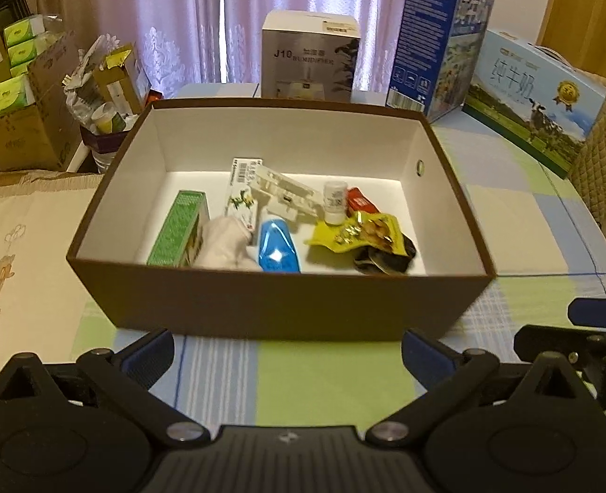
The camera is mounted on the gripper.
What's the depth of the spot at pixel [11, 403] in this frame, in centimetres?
5.3

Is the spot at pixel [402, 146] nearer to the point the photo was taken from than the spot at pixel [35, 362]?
No.

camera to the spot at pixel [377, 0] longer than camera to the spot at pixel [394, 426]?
Yes.

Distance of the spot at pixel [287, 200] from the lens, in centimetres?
40.8

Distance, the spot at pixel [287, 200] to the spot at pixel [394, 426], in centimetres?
35.9

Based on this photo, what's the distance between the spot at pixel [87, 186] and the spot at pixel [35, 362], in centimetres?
95.3

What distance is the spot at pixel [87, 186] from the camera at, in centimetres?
84.0

